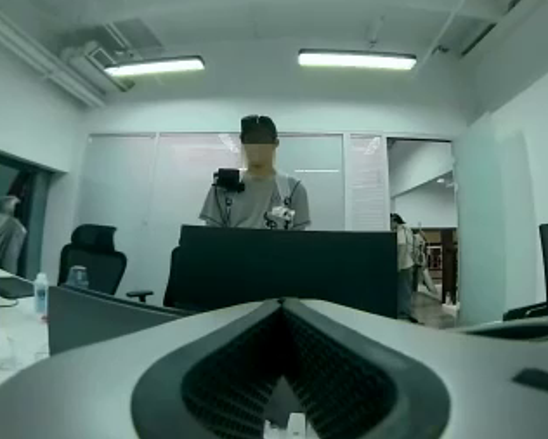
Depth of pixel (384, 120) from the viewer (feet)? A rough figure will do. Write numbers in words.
nine feet

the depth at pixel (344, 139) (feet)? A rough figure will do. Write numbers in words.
nine feet

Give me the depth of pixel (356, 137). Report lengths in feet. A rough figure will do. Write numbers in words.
nine feet

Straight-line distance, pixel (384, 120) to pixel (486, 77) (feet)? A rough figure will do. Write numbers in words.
five feet

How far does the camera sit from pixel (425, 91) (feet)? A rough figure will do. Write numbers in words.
nine feet

